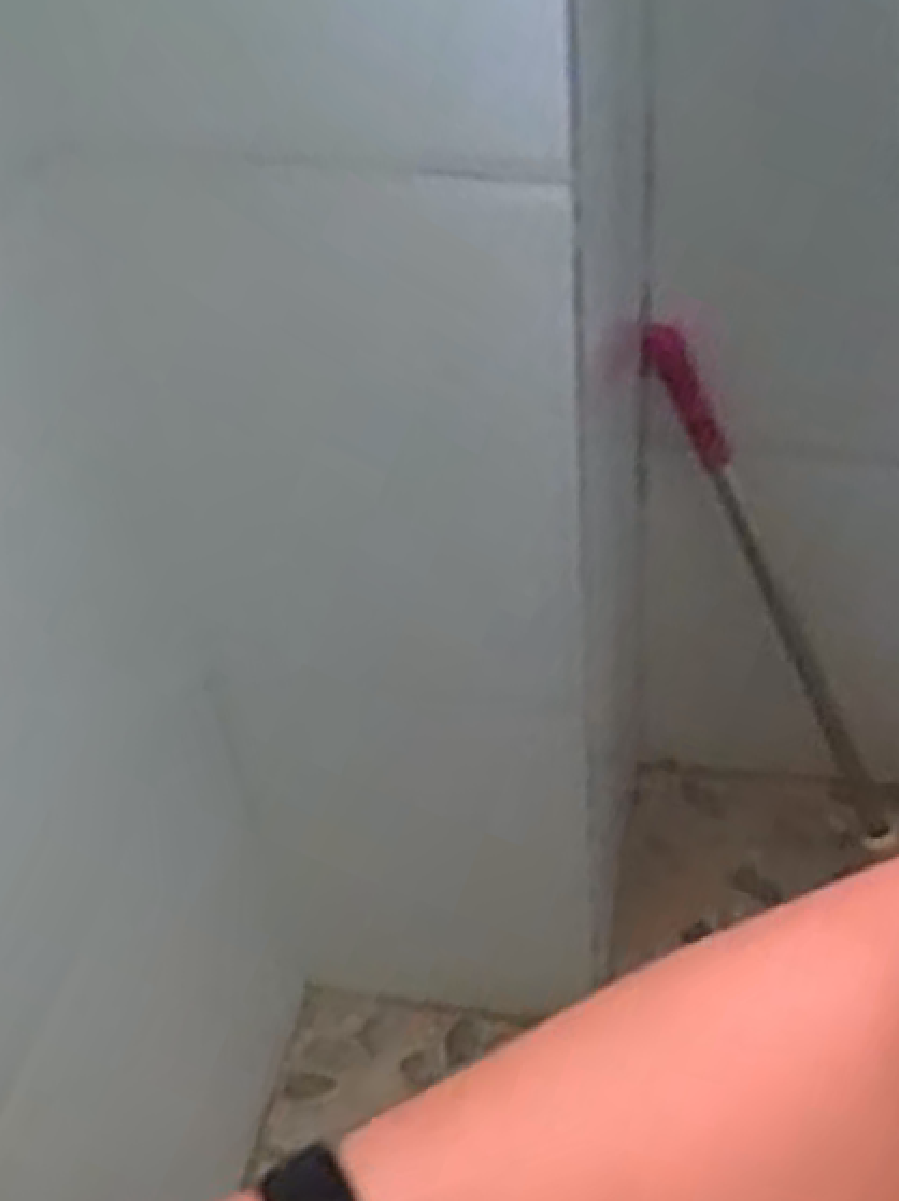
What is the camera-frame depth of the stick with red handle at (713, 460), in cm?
105.4
